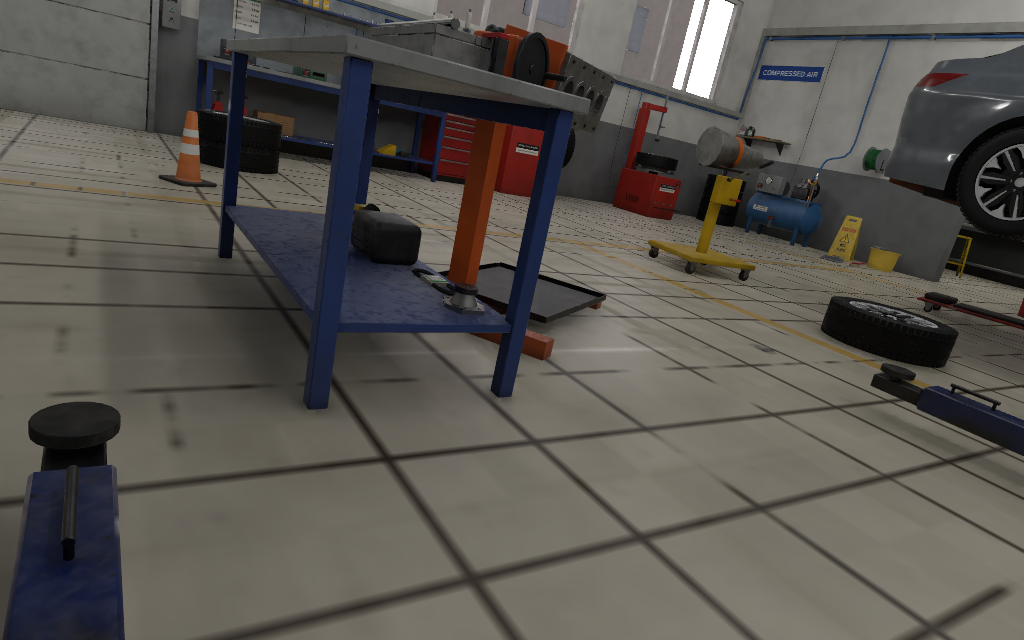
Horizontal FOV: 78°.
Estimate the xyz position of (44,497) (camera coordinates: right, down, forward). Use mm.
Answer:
(-592, 225, 799)

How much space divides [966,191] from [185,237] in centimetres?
442.9

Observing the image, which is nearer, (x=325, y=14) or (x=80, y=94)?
(x=80, y=94)

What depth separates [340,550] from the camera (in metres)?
1.09

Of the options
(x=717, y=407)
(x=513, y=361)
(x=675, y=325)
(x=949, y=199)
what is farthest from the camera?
(x=949, y=199)

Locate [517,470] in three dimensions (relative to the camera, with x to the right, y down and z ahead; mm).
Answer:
(13, 351, 1471)

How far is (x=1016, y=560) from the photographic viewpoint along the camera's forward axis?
1.55 metres

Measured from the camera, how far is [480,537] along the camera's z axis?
120.2cm

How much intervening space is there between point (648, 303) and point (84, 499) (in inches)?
119.16

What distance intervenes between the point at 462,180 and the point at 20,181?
5326 mm

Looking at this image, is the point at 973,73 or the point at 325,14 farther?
the point at 325,14

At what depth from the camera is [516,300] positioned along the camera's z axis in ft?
5.81

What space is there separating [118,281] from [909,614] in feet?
7.88

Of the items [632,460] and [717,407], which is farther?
[717,407]

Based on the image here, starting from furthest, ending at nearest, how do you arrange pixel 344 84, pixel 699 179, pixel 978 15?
pixel 699 179 → pixel 978 15 → pixel 344 84

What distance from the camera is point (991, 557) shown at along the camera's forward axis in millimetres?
1534

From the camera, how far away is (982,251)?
1126.7 centimetres

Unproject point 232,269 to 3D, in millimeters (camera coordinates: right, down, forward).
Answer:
(-1122, -203, 2532)

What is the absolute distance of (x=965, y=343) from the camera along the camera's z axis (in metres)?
4.38

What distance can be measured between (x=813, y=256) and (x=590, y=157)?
3.50 meters

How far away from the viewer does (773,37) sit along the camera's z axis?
34.499 ft

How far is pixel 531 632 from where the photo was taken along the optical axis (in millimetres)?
997

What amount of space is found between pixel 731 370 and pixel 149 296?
2176mm
